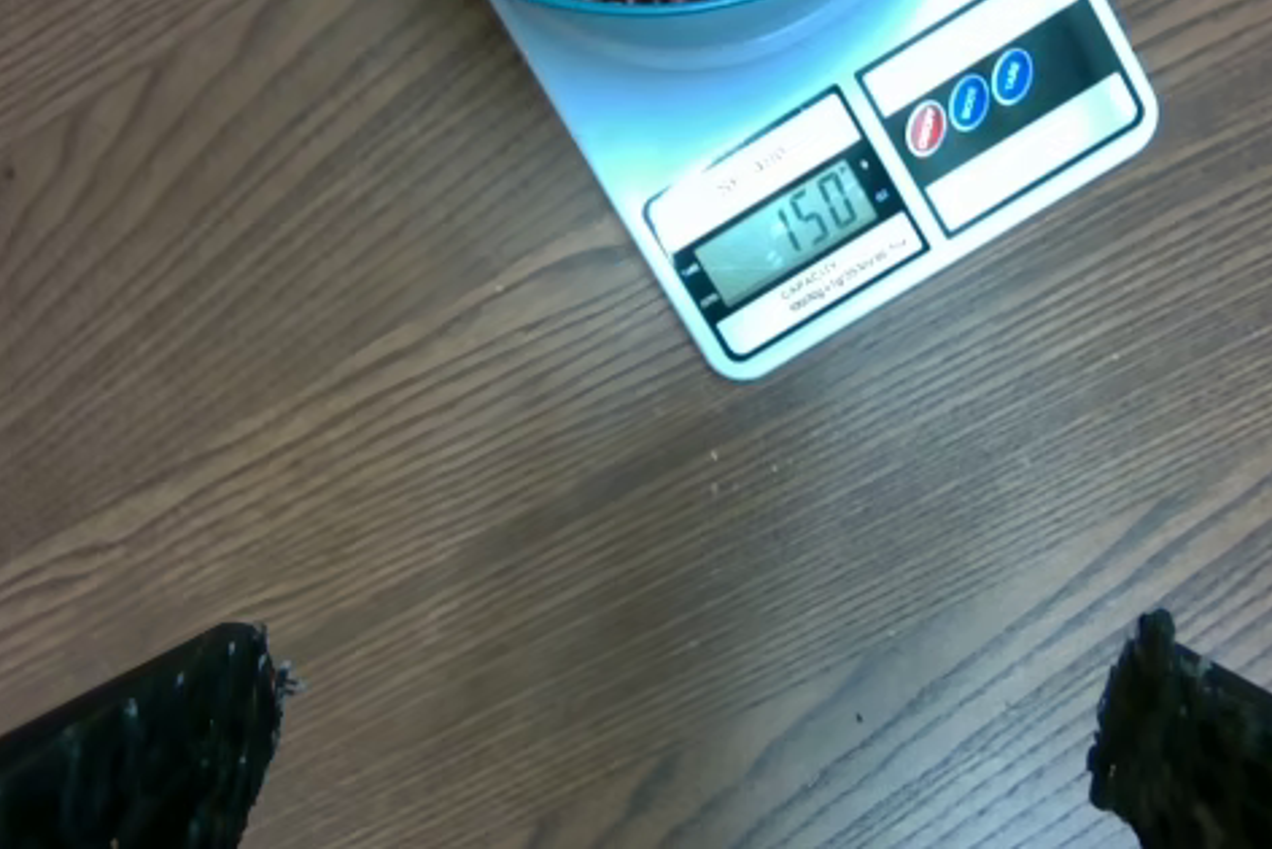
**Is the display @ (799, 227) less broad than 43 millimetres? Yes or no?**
yes

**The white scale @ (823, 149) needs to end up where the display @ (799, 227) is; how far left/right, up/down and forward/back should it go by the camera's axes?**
left by 7 millimetres, down by 22 millimetres and forward by 5 millimetres

